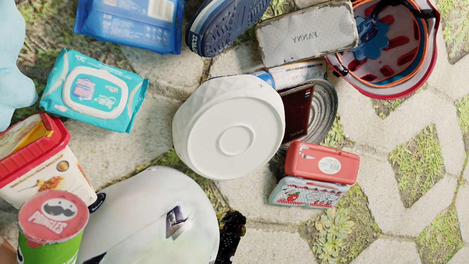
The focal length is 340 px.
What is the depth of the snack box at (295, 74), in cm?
68.9
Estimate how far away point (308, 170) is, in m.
0.710
